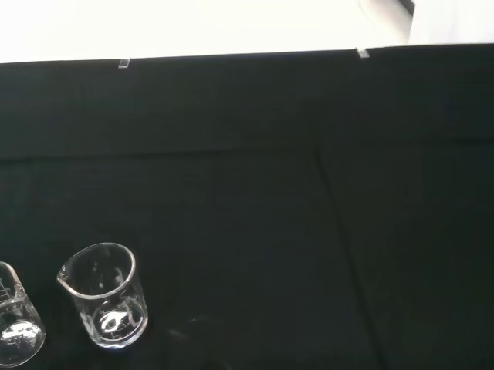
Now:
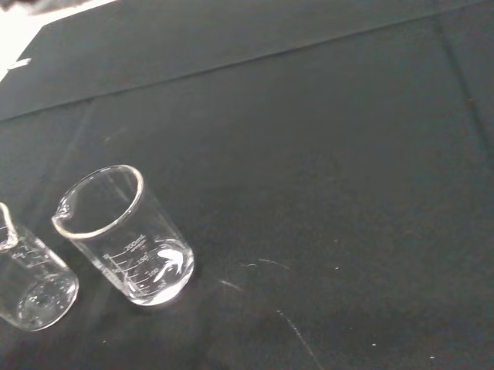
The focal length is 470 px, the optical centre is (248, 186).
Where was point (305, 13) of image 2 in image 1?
[222, 121]
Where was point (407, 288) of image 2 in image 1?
[298, 340]
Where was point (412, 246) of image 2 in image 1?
[301, 312]
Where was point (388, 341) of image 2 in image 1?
out of view
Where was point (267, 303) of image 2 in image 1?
[207, 348]
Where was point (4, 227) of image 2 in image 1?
[10, 283]
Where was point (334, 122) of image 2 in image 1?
[248, 217]
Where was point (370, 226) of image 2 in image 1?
[275, 297]
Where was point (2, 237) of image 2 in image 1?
[9, 292]
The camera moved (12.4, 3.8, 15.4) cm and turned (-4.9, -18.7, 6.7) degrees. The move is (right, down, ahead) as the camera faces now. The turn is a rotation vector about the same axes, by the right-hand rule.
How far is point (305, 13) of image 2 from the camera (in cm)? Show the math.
Match in image 1: (222, 121)
Lens distortion: small
With the camera's turn undone = (222, 121) rotated by (4.9, 18.7, -6.7) degrees = (369, 71)
Disparity in x = 369 - 305 = 64 px
Pixels from centre = 369 - 248 = 121 px
Depth = (focal length * move right - pixels from centre * move ahead) / disparity = (470 * 12.4 - 121 * 15.4) / 64 = (5828 - 1863.4) / 64 = 3964.6 / 64 = 61.9 cm
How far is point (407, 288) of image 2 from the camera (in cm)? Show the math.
Match in image 1: (298, 340)
Lens distortion: small
With the camera's turn undone = (298, 340) rotated by (4.9, 18.7, -6.7) degrees = (479, 293)
Disparity in x = 479 - 407 = 72 px
Pixels from centre = 479 - 248 = 231 px
Depth = (focal length * move right - pixels from centre * move ahead) / disparity = (470 * 12.4 - 231 * 15.4) / 72 = (5828 - 3557.4) / 72 = 2270.6 / 72 = 31.5 cm
